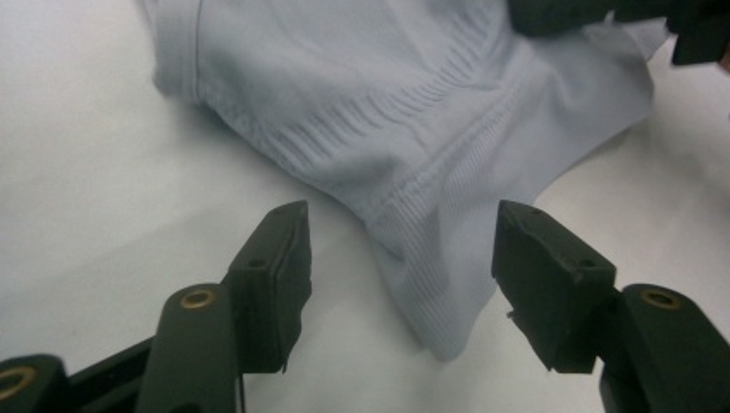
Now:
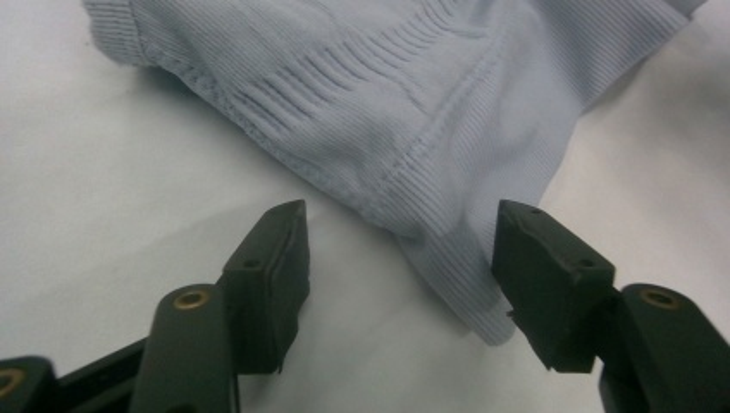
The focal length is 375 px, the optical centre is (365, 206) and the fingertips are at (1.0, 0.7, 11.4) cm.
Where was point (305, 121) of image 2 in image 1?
[325, 159]
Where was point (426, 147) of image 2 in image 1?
[419, 185]
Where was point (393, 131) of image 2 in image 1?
[394, 169]
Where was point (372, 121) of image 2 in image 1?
[379, 161]
